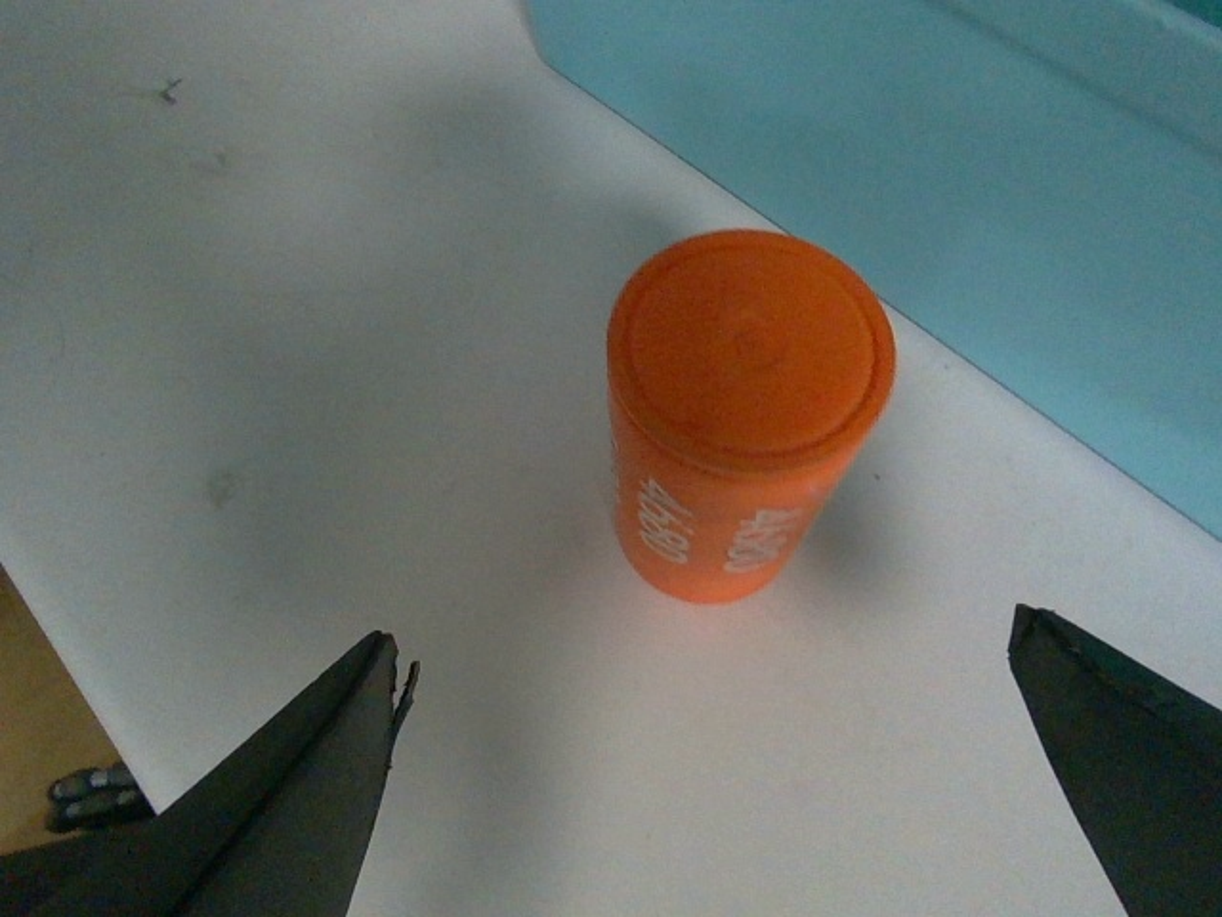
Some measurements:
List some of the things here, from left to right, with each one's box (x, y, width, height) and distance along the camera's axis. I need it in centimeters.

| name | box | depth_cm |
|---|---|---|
| light blue box | [529, 0, 693, 537] | 15.7 |
| orange cylinder | [607, 229, 288, 375] | 12.0 |

